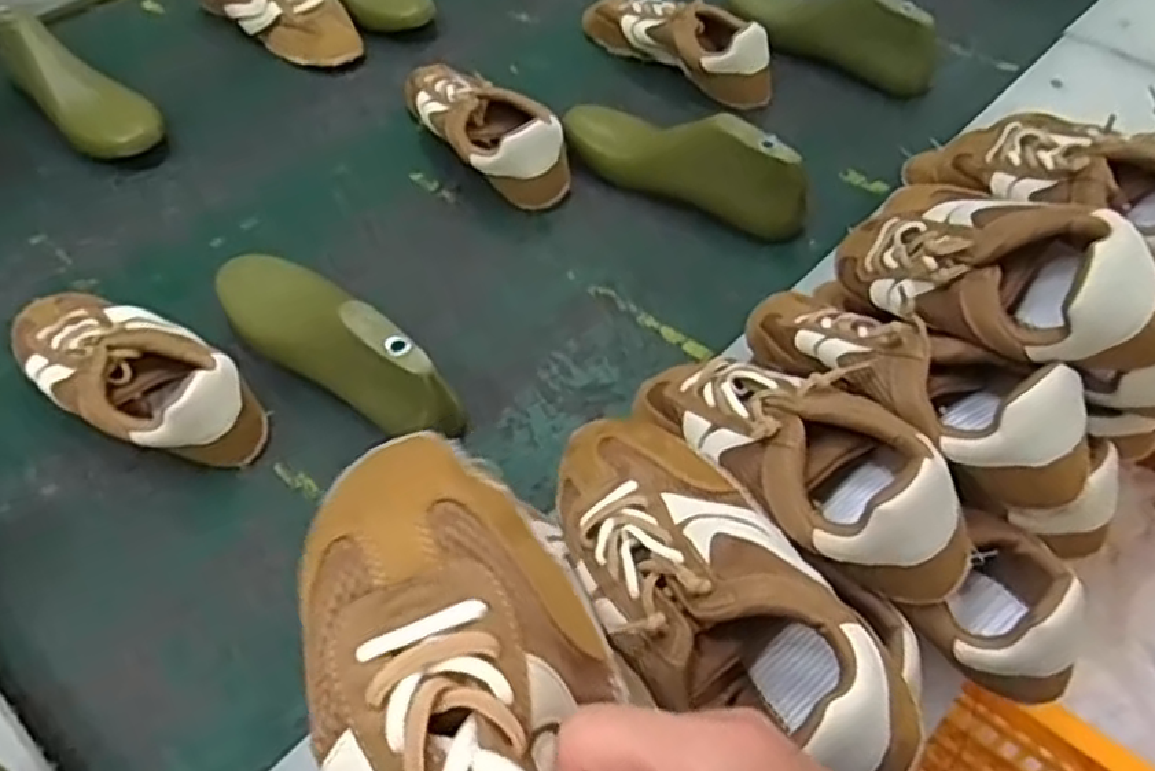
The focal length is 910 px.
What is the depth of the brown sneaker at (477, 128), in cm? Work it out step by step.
Edge pixels: (419, 67), (565, 197)
True size across the view ≈ 17.8 cm
Apparent size = √((565 − 419)² + (197 − 67)²) = 195 px
Distance = focal length × true size ÷ apparent size = 910 × 17.8 ÷ 195 = 83.1 cm
